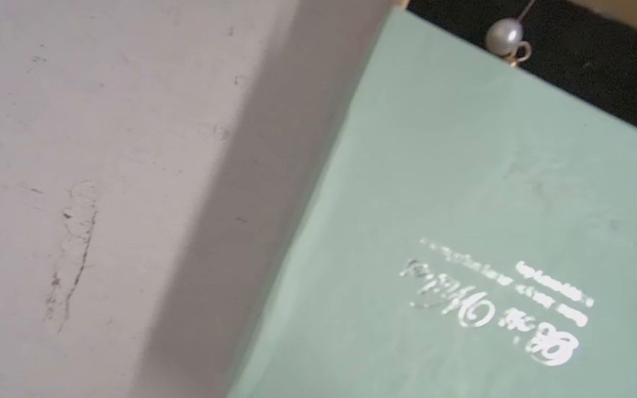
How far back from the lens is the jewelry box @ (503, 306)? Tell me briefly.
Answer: 11.9 centimetres from the camera.
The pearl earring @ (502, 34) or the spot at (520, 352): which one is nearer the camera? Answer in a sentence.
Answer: I'd say the spot at (520, 352).
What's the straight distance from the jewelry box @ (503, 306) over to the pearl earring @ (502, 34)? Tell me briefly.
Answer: 7.6 centimetres
